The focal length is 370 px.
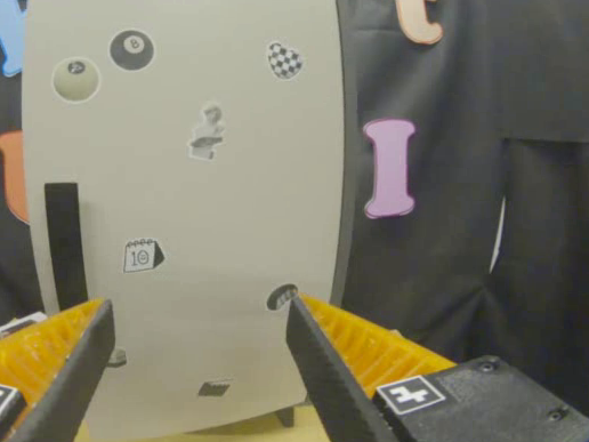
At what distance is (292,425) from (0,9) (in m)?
1.50

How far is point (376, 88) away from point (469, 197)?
52.0 cm

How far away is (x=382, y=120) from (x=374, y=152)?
0.11 m

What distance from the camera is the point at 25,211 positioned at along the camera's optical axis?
82.6cm

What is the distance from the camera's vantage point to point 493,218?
1.18 meters

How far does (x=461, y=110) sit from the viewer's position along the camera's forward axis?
1079 mm

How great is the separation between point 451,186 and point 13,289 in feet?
4.66

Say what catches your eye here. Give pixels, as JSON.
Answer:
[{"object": "black vertical handle strip", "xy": [64, 244]}, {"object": "tall pale grey shoe cabinet", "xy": [186, 167]}]

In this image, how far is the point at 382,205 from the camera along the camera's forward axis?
108.4 cm

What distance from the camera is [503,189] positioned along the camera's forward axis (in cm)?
115.5

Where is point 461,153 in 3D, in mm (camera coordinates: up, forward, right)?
(218, 1106, 566)

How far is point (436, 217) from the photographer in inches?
44.85

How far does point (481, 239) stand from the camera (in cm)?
118.9

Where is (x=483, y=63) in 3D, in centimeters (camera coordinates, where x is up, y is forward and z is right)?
(54.7, 102.5, 69.5)

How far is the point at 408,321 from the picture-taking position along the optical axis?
1.22 metres
